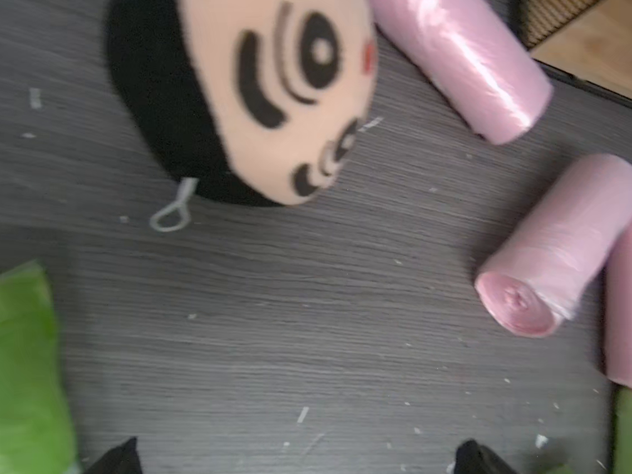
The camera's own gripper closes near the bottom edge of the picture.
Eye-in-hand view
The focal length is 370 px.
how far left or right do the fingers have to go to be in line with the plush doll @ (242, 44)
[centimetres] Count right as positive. -1.4
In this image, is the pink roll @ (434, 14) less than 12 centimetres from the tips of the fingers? No.
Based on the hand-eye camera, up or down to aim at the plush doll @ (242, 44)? up
